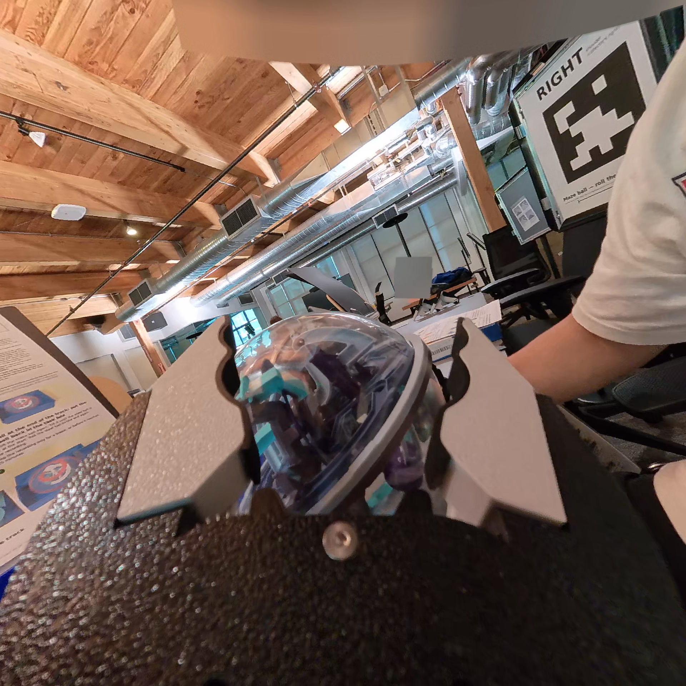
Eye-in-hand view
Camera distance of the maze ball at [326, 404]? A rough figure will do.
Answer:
15 cm
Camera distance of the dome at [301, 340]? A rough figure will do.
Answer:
18 cm
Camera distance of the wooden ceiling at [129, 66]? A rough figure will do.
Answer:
234 cm
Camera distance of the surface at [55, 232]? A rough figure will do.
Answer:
382 cm
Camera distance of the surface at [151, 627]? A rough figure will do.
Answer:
4 cm
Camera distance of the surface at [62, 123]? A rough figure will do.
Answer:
255 cm
